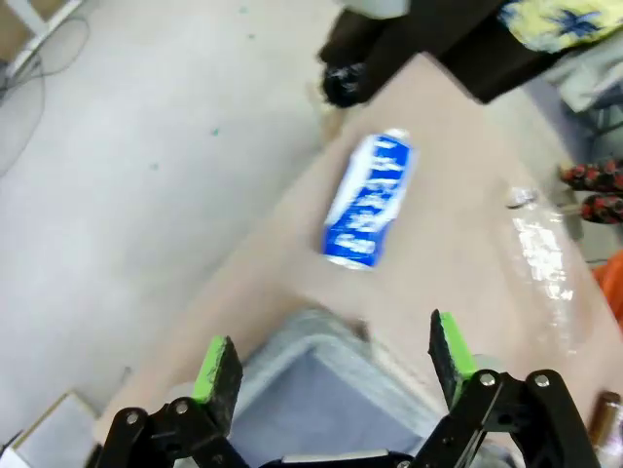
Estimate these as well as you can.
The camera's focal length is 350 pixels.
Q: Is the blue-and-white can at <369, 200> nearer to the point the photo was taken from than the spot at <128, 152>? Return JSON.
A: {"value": true}
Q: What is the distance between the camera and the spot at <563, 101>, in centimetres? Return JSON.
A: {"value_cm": 146.8}
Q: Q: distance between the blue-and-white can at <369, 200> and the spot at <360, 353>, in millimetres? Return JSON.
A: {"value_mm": 139}
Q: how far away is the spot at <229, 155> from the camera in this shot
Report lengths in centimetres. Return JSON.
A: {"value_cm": 118.2}
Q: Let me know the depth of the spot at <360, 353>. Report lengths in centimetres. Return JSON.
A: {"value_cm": 29.9}
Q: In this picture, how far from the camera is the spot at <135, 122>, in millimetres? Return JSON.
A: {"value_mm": 1114}
